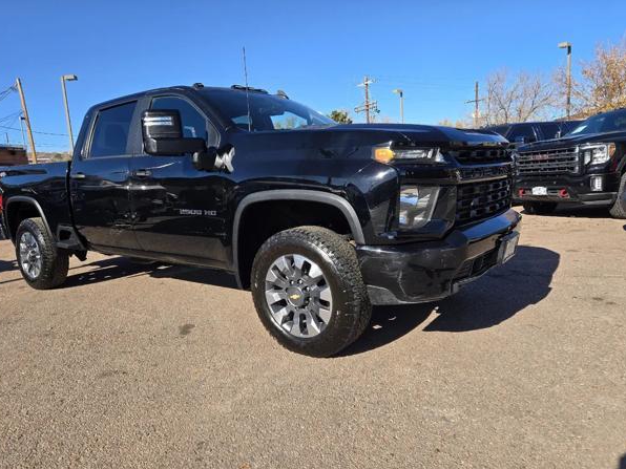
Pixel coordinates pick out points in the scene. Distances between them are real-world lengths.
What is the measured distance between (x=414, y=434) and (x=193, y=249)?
229 cm

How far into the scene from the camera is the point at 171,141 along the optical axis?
3361mm

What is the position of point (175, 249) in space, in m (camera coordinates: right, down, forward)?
(-1.17, 0.13, 3.99)

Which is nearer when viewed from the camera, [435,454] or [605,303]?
[435,454]

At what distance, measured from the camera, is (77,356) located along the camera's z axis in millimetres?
3455

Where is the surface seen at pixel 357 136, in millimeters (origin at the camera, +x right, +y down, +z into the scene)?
(272, -597, 2863)

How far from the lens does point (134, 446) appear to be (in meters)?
2.32

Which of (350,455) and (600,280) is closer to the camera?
(350,455)

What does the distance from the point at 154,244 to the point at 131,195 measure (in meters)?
0.49

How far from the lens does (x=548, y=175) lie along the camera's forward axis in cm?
830

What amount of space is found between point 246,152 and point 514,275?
3.16 meters

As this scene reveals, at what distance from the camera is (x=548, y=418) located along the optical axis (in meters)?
2.42

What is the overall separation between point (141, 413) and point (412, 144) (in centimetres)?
219

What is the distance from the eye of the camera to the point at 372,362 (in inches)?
122

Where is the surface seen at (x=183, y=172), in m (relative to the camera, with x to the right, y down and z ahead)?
(-1.04, -0.50, 3.72)

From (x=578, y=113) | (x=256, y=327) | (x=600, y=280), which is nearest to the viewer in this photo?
(x=256, y=327)

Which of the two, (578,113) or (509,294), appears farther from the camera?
(578,113)

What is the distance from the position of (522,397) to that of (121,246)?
368 cm

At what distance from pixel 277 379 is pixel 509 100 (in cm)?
4542

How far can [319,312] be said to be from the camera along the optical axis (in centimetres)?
305

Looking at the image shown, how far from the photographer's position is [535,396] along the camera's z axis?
8.61 feet

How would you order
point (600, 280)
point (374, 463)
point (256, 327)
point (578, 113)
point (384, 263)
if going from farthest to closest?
point (578, 113) > point (600, 280) > point (256, 327) > point (384, 263) > point (374, 463)

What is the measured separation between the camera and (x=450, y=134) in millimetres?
2988
